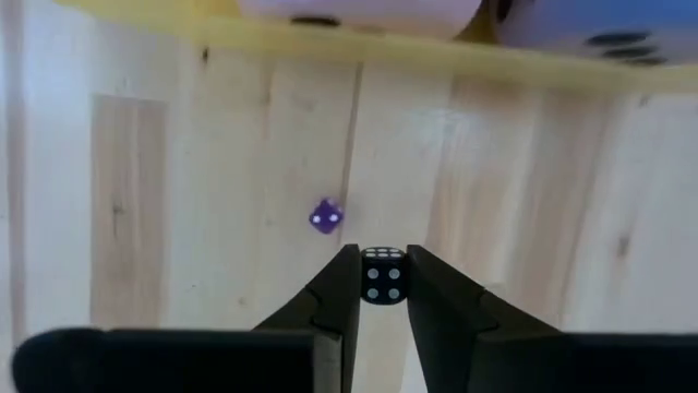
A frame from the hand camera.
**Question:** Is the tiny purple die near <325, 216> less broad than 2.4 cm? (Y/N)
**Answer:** Y

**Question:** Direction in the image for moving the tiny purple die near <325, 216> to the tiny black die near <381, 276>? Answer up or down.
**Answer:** Down

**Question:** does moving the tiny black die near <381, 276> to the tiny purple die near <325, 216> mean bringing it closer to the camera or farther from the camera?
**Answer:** Farther

